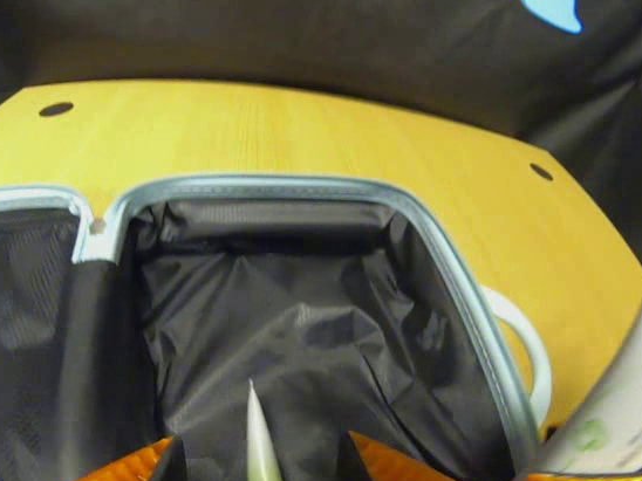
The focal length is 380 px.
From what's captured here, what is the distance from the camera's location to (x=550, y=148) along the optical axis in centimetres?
76.1

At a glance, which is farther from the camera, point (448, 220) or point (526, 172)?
point (526, 172)

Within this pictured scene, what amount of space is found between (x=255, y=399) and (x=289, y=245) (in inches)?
5.36

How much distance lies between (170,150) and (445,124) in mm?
515

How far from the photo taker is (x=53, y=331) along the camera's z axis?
15.6 centimetres

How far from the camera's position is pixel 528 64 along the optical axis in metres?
0.578

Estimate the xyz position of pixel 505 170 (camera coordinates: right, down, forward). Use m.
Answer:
(0.325, -0.147, 0.593)

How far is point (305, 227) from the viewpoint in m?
0.276

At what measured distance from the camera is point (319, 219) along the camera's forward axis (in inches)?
10.92

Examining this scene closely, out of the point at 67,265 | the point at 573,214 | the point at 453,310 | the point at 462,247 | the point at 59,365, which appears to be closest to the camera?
the point at 59,365

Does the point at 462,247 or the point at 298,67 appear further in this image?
the point at 298,67

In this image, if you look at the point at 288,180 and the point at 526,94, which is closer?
the point at 288,180

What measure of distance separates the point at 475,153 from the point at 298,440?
586mm

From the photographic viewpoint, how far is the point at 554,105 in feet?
2.171

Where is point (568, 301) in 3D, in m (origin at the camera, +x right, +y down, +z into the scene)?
(0.307, 0.070, 0.381)

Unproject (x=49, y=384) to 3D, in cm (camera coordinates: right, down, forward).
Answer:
(-12.1, 7.1, 12.4)

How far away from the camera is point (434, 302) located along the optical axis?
24.9 centimetres

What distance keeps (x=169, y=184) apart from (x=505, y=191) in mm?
490

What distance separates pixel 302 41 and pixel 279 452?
2.027ft

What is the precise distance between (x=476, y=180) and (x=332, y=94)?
0.983ft

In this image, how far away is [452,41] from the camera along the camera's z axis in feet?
1.803

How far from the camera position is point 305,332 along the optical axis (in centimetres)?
24.2

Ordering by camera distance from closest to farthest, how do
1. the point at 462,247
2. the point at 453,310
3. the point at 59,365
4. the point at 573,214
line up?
the point at 59,365
the point at 453,310
the point at 462,247
the point at 573,214
